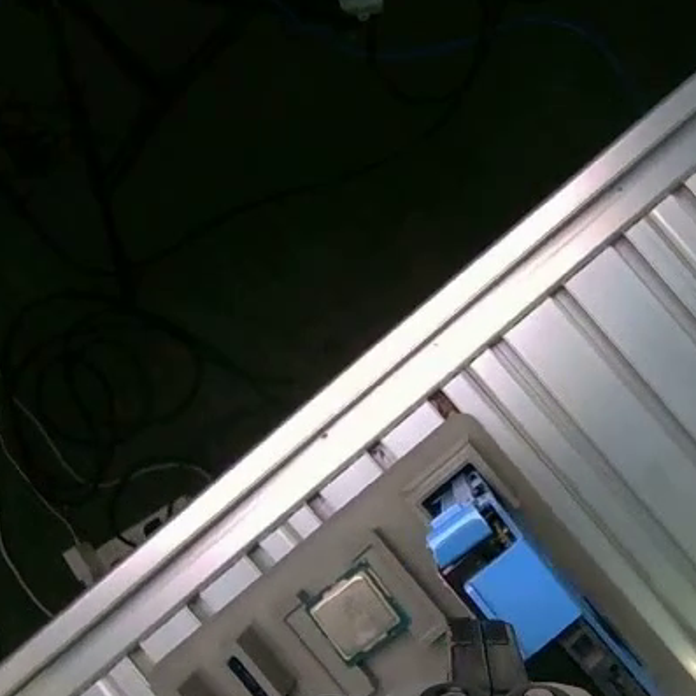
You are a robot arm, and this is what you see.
How much is the width of the processor chip at [353, 612]? Answer in a sentence.
I'd put it at 35 mm.
Distance of the processor chip at [353, 612] from the lens? Answer in a sentence.
It's 323 mm away.
